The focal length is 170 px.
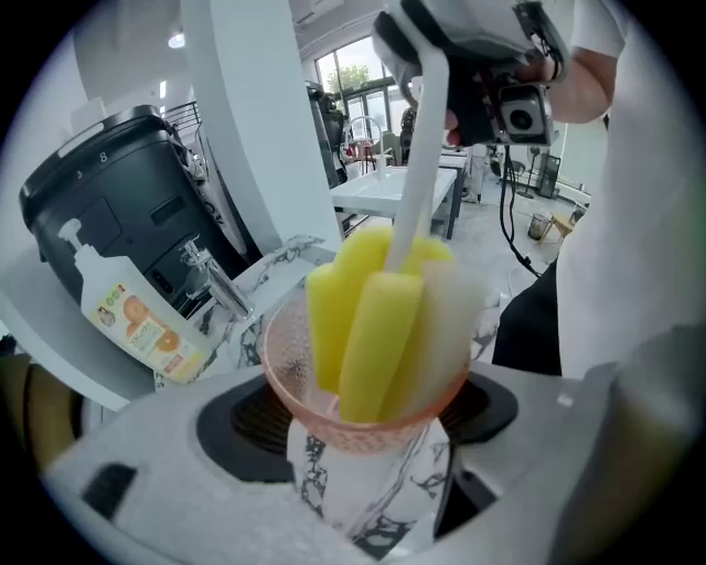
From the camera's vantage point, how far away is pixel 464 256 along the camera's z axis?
4.718 feet

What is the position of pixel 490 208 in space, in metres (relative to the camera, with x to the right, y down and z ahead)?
(2.135, -1.155, 2.110)

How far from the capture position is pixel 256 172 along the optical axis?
28.7cm

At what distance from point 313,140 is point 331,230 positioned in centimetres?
27.4

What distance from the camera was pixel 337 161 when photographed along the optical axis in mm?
1284

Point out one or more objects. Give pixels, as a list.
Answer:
- pink dimpled plastic cup [285,359]

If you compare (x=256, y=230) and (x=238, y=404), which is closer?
(x=238, y=404)

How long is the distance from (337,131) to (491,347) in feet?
5.415

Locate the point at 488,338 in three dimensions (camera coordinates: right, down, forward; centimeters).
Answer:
(15.1, 6.7, 15.7)

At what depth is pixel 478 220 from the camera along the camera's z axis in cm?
188.6

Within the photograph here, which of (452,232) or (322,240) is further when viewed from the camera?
(452,232)

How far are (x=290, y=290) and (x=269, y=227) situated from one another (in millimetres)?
189

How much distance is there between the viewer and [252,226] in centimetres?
46.7

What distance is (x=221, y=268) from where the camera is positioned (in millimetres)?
241

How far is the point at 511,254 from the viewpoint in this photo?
1.358 meters

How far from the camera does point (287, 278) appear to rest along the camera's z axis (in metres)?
0.362

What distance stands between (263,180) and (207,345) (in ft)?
1.185

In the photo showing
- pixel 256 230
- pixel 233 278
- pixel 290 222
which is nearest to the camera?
pixel 290 222
